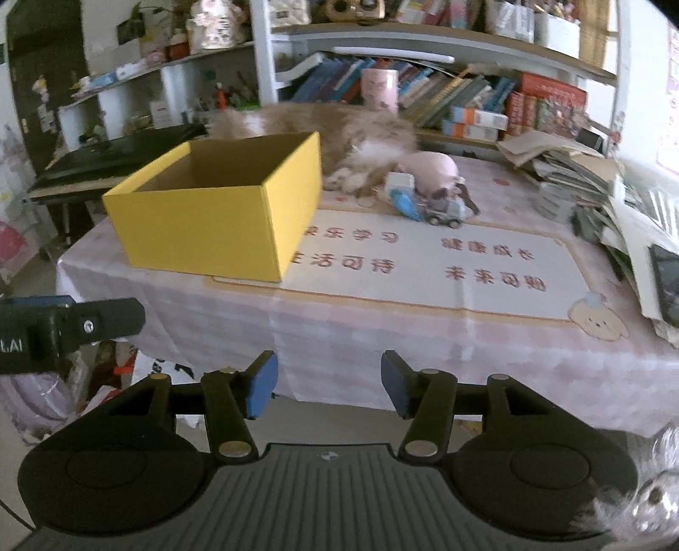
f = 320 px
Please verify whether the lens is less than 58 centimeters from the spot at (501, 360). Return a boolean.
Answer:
True
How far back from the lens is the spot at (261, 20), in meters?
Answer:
Close to 0.592 meters.
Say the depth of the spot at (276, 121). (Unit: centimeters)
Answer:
About 59.6 centimeters from the camera.
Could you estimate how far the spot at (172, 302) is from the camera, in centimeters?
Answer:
Approximately 38.1 centimeters.
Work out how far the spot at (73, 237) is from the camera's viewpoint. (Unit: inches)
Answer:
Somewhere near 46.8 inches.
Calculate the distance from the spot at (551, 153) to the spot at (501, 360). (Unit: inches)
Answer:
About 19.8 inches, straight-line.
